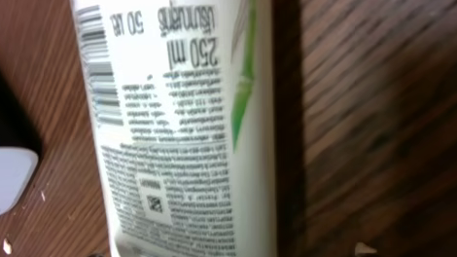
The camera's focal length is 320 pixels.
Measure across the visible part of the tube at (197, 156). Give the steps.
Actual size: about 4.7 cm
Endpoints: (97, 159), (273, 154)
Size in pixels = sqrt((273 - 97)^2 + (159 - 154)^2) = 176 px
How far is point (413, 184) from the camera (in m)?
0.083
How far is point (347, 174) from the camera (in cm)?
9.2
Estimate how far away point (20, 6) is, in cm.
16.5
